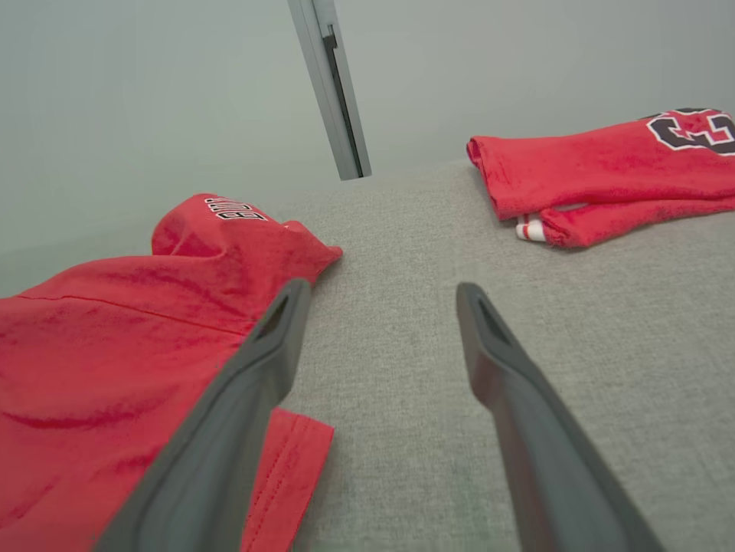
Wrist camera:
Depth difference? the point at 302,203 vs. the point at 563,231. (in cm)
16.6
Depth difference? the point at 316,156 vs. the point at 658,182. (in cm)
46.6
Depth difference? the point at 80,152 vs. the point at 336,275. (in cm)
48.7
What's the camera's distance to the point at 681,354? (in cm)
16.8
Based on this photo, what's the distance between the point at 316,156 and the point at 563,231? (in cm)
57.0
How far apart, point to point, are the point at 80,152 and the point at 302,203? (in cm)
63.8
